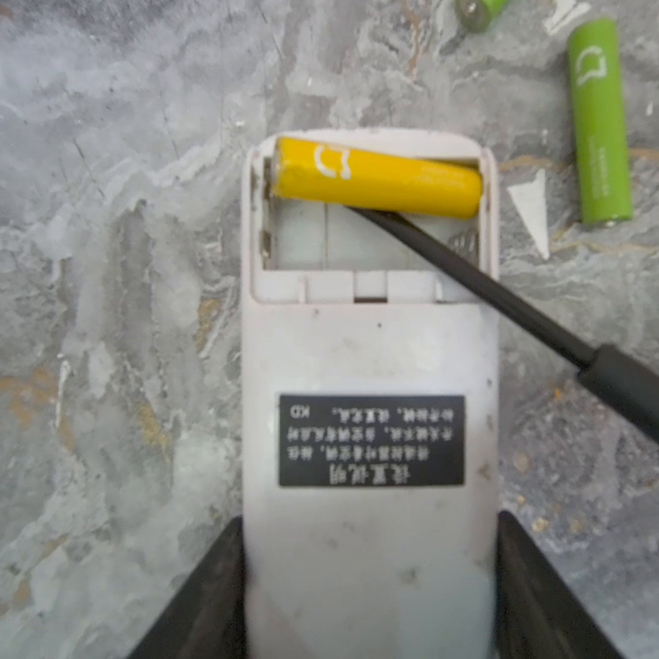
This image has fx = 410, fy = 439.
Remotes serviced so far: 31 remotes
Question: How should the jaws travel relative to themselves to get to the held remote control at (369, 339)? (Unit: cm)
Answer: right: 0.1, then up: 4.5, then forward: 0.8

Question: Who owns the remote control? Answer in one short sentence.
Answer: The photo can't tell me who owns it.

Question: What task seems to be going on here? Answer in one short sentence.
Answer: A battery seems to be getting pried out of or fitted into a remote control with a thin dark tool.

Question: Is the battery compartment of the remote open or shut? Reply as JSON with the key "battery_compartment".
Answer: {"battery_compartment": "open"}

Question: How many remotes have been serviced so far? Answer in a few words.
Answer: 31 remotes

